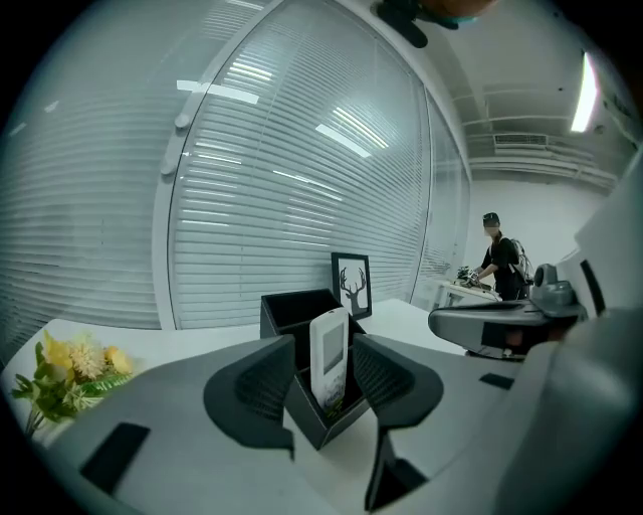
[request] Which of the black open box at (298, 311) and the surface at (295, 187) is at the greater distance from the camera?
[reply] the surface at (295, 187)
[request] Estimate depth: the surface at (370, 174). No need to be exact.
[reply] 49cm
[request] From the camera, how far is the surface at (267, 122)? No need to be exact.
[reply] 28cm
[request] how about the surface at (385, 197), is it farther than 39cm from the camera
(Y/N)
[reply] Y
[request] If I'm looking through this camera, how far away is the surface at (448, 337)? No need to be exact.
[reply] 11cm
